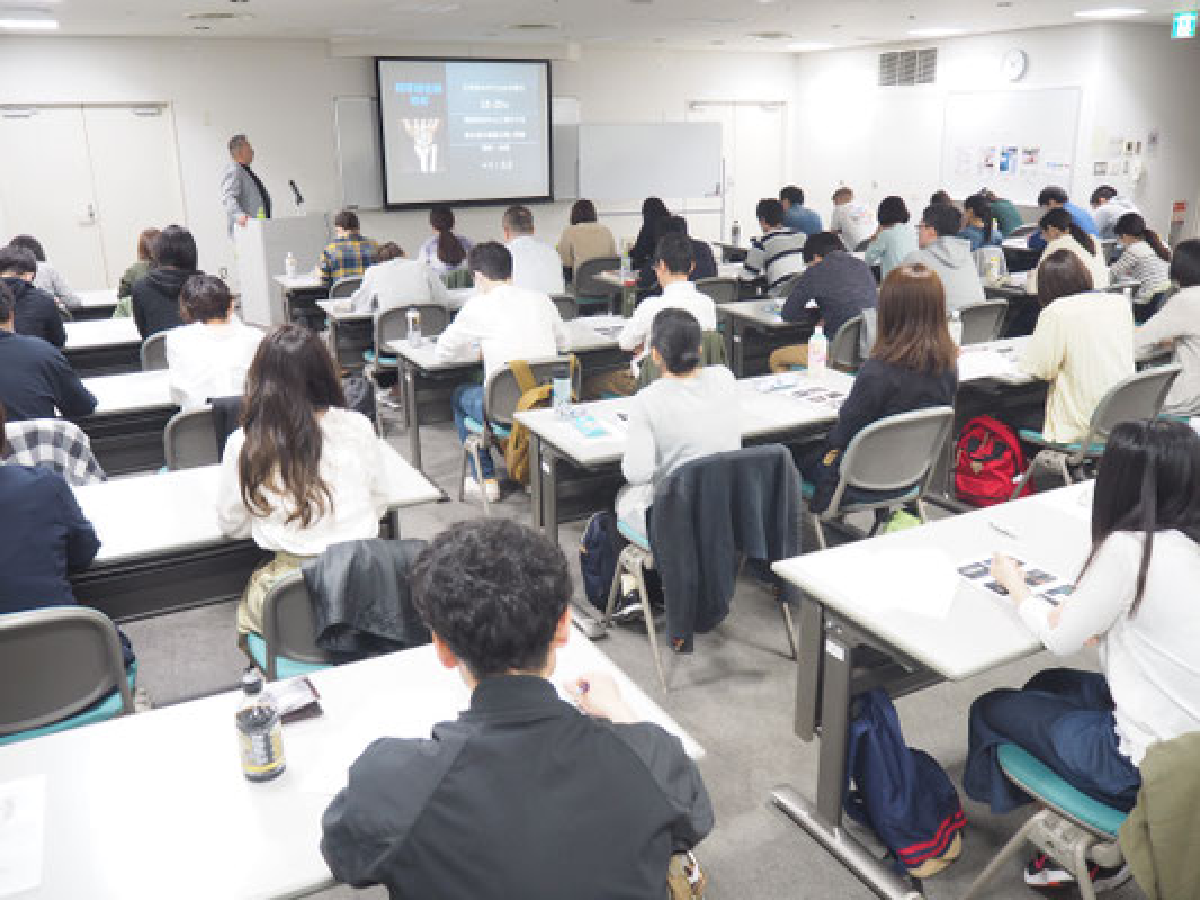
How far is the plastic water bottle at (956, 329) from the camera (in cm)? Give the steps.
Opposite edges: (956, 312), (956, 346)
Actual size ≈ 17.5 cm
Size in pixels = 346 − 312 = 34 px
Focal length ≈ 970 px
Distance = focal length × actual size ÷ size in pixels = 970 × 17.5 ÷ 34 = 499.3 cm
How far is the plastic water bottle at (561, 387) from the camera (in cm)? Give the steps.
Opposite edges: (561, 373), (560, 415)
Actual size ≈ 17.4 cm
Size in pixels = √((561 − 560)² + (415 − 373)²) = 42 px
Distance = focal length × actual size ÷ size in pixels = 970 × 17.4 ÷ 42 = 401.9 cm
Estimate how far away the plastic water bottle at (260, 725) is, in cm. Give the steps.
Opposite edges: (251, 668), (267, 781)
Actual size ≈ 20.3 cm
Size in pixels = √((267 − 251)² + (781 − 668)²) = 114 px
Distance = focal length × actual size ÷ size in pixels = 970 × 20.3 ÷ 114 = 172.7 cm
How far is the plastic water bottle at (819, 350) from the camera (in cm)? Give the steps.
Opposite edges: (819, 326), (816, 375)
Actual size ≈ 22.9 cm
Size in pixels = √((819 − 816)² + (375 − 326)²) = 49 px
Distance = focal length × actual size ÷ size in pixels = 970 × 22.9 ÷ 49 = 453.3 cm
